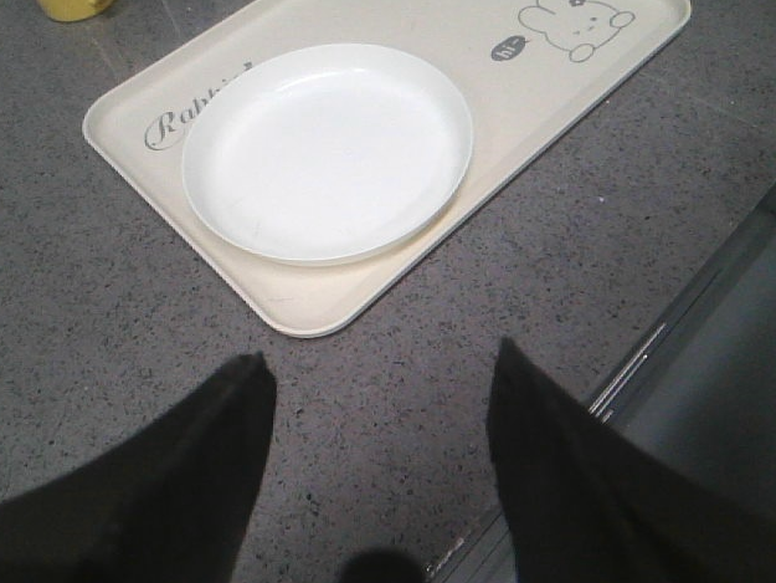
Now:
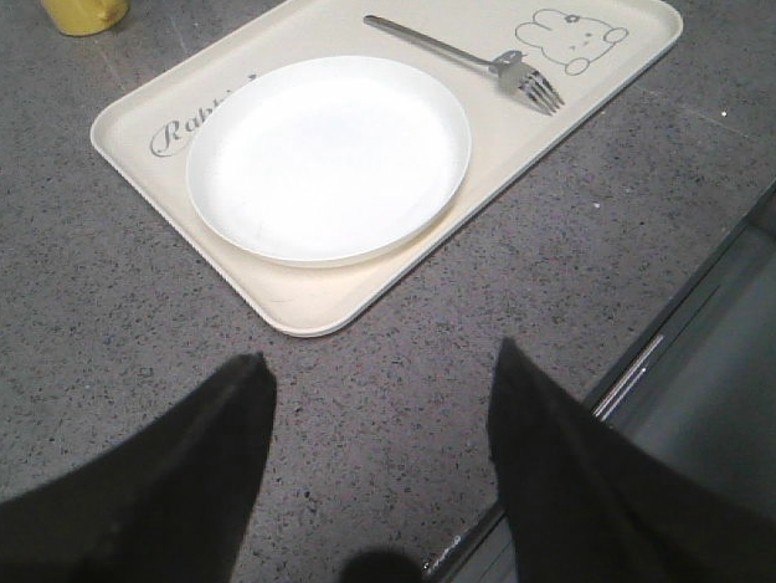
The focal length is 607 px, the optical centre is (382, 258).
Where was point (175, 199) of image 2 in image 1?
[171, 194]
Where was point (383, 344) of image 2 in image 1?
[384, 344]
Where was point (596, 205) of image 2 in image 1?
[601, 199]
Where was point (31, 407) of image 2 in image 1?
[30, 409]
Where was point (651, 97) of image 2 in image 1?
[657, 85]
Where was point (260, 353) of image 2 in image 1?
[259, 353]
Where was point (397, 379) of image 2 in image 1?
[399, 380]
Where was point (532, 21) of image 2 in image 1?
[535, 5]
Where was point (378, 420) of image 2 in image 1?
[380, 422]
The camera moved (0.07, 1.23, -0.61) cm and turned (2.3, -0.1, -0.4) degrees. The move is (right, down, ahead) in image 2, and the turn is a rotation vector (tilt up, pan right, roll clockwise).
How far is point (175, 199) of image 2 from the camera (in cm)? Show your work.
Same point in image 1: (171, 194)
Lens distortion: small
Corrected for the turn = (171, 194) rotated by (-2.3, 0.1, 0.4) degrees = (173, 217)
Disparity in y = 217 - 199 = 18 px
Pixels from centre = 217 - 258 = -41 px
Depth = (focal length * move down - pixels from centre * move ahead) / disparity = (607 * 1.23 - (-41) * (-0.61)) / 18 = (746.61 - 25.01) / 18 = 721.6 / 18 = 40.1 cm
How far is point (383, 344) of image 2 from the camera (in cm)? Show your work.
Same point in image 1: (384, 344)
Lens distortion: small
Corrected for the turn = (384, 344) rotated by (-2.3, 0.1, 0.4) degrees = (384, 369)
Disparity in y = 369 - 344 = 25 px
Pixels from centre = 369 - 258 = 111 px
Depth = (focal length * move down - pixels from centre * move ahead) / disparity = (607 * 1.23 - 111 * (-0.61)) / 25 = (746.61 - (-67.71)) / 25 = 814.32 / 25 = 32.6 cm
